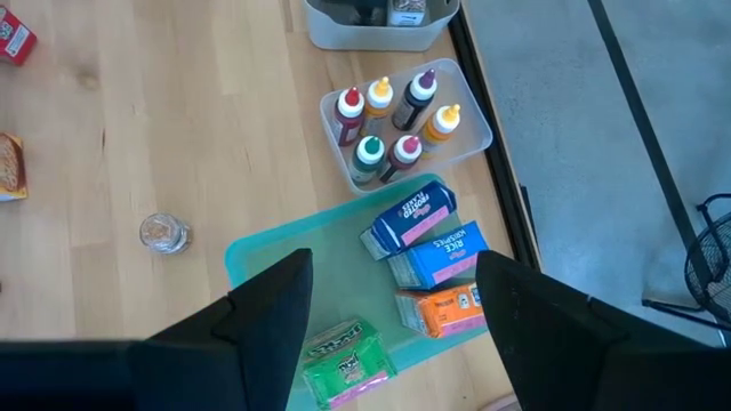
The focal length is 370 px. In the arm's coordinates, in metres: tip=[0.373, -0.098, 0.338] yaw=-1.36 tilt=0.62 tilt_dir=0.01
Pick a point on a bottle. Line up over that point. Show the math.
Bottle: pixel (419, 90)
Going straight down, the gripper lands at: (332, 288)
Error right in the image ≈ 0.088 m
Error up in the image ≈ 0.215 m
Image right, in the arm's axes = (cos(yaw), sin(yaw)) = (cos(-1.36), sin(-1.36)) = (0.209, -0.978)
Image up, in the arm's axes = (-sin(yaw), cos(yaw)) = (0.978, 0.209)
Move = error right * image right + error up * image up = 0.088 * (0.209, -0.978) + 0.215 * (0.978, 0.209) = (0.229, -0.041) m
Target = tip + move = (0.373, -0.098) + (0.229, -0.041) = (0.602, -0.139) m
Length of the move = sqrt(0.229^2 + (-0.041)^2) = 0.233 m
Lined up already (within 0.02 m)? 0.233 >= 0.02, so no
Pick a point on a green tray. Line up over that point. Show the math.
Green tray: pixel (354, 284)
Going straight down, the gripper lands at: (332, 288)
Error right in the image ≈ 0.027 m
Error up in the image ≈ 0.005 m
Image right, in the arm's axes = (cos(yaw), sin(yaw)) = (cos(-1.36), sin(-1.36)) = (0.209, -0.978)
Image up, in the arm's axes = (-sin(yaw), cos(yaw)) = (0.978, 0.209)
Move = error right * image right + error up * image up = 0.027 * (0.209, -0.978) + 0.005 * (0.978, 0.209) = (0.011, -0.025) m
Target = tip + move = (0.373, -0.098) + (0.011, -0.025) = (0.384, -0.123) m
Length of the move = sqrt(0.011^2 + (-0.025)^2) = 0.027 m
Lined up already (within 0.02 m)? 0.027 >= 0.02, so no
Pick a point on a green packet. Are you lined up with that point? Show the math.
Green packet: pixel (348, 367)
Going straight down, the gripper lands at: (332, 288)
Error right in the image ≈ 0.008 m
Error up in the image ≈ -0.067 m
Image right, in the arm's axes = (cos(yaw), sin(yaw)) = (cos(-1.36), sin(-1.36)) = (0.209, -0.978)
Image up, in the arm's axes = (-sin(yaw), cos(yaw)) = (0.978, 0.209)
Move = error right * image right + error up * image up = 0.008 * (0.209, -0.978) + (-0.067) * (0.978, 0.209) = (-0.064, -0.022) m
Target = tip + move = (0.373, -0.098) + (-0.064, -0.022) = (0.309, -0.120) m
Length of the move = sqrt((-0.064)^2 + (-0.022)^2) = 0.068 m
Lined up (within 0.02 m)? 0.068 >= 0.02, so no
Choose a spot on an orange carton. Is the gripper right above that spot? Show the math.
Orange carton: pixel (442, 313)
Going straight down, the gripper lands at: (332, 288)
Error right in the image ≈ 0.092 m
Error up in the image ≈ -0.024 m
Image right, in the arm's axes = (cos(yaw), sin(yaw)) = (cos(-1.36), sin(-1.36)) = (0.209, -0.978)
Image up, in the arm's axes = (-sin(yaw), cos(yaw)) = (0.978, 0.209)
Move = error right * image right + error up * image up = 0.092 * (0.209, -0.978) + (-0.024) * (0.978, 0.209) = (-0.004, -0.095) m
Target = tip + move = (0.373, -0.098) + (-0.004, -0.095) = (0.369, -0.193) m
Length of the move = sqrt((-0.004)^2 + (-0.095)^2) = 0.095 m
Lined up (within 0.02 m)? 0.095 >= 0.02, so no
